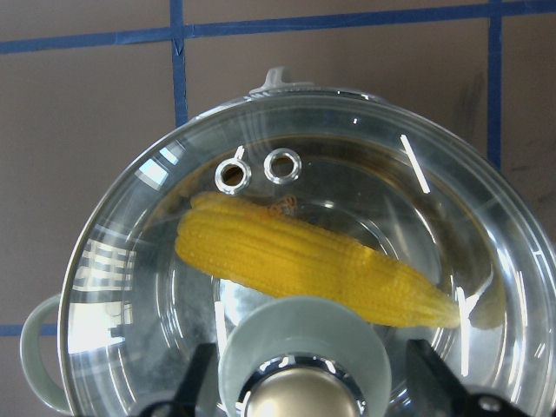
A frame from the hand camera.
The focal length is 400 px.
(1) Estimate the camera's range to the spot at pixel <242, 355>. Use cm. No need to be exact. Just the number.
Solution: 15
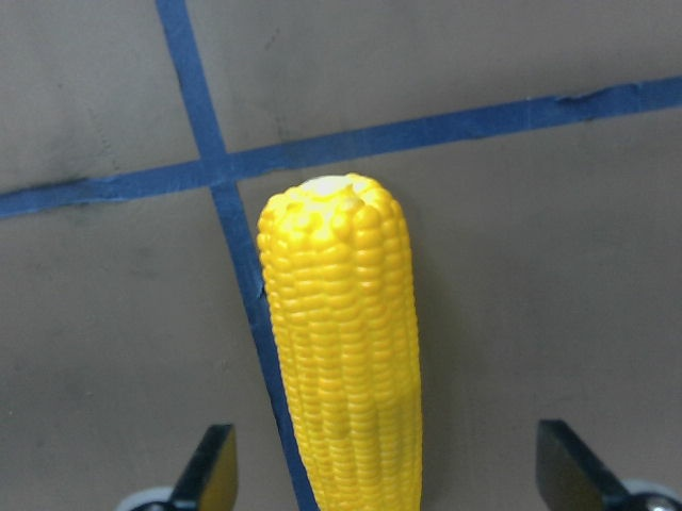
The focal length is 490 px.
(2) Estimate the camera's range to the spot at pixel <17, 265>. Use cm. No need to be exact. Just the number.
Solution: 20
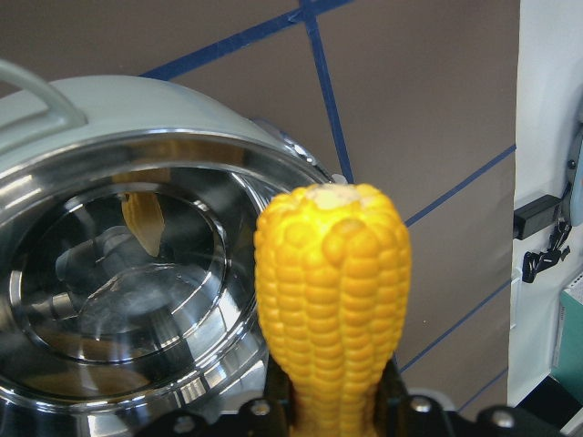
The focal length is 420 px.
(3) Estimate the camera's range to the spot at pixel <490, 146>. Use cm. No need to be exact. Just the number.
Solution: 48
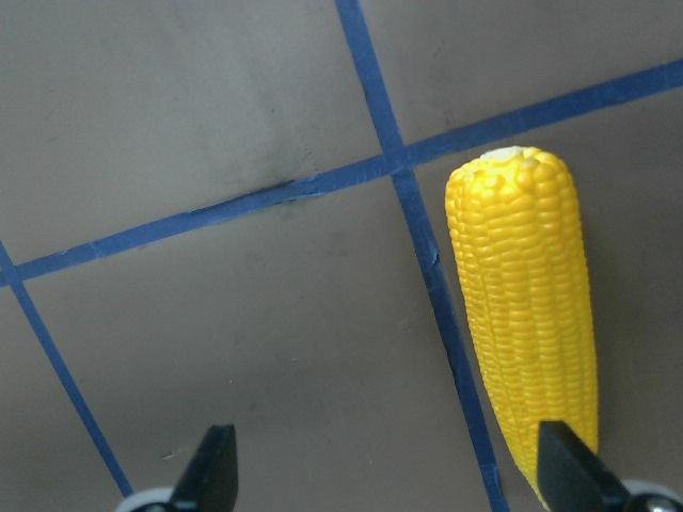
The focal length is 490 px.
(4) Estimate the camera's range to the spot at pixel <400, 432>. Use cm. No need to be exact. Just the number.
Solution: 28
